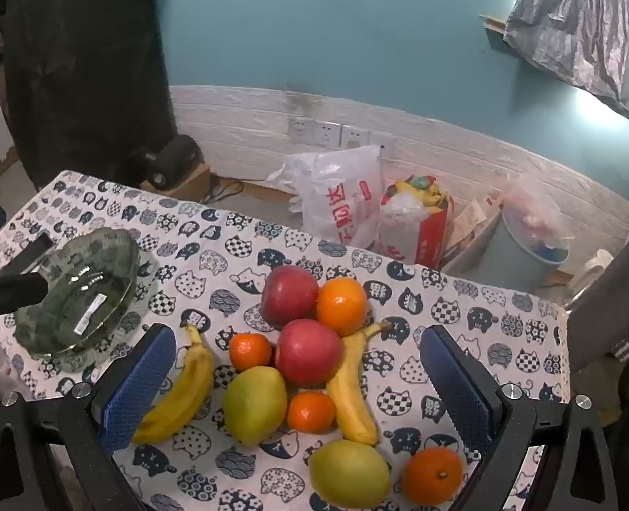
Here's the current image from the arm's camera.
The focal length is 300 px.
Which is nearest the camera out of the point at (x=386, y=53) and the point at (x=333, y=373)?
the point at (x=333, y=373)
is the point at (x=483, y=59) behind the point at (x=507, y=298) depth-wise
yes
whats closer to the camera the point at (x=467, y=249) or the point at (x=298, y=225)
the point at (x=467, y=249)
Depth estimate for the point at (x=212, y=62), please. Answer in centimeters.
78.8 centimetres
